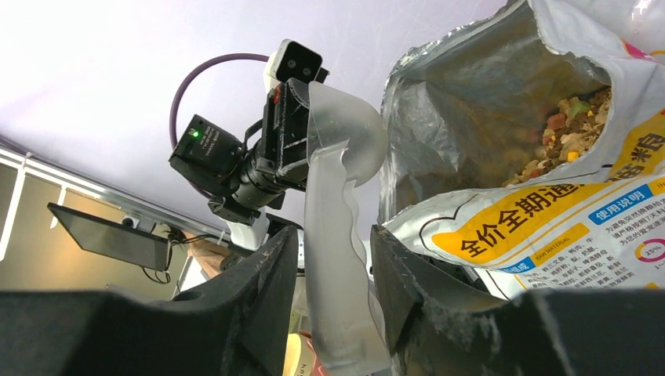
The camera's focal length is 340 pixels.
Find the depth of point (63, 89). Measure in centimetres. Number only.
65.5
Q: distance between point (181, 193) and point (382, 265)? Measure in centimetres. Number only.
74.6
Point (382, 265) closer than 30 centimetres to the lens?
yes
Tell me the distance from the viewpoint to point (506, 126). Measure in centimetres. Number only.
34.0
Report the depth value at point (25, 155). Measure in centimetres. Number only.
67.3
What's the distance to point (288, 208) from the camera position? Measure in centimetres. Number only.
82.8
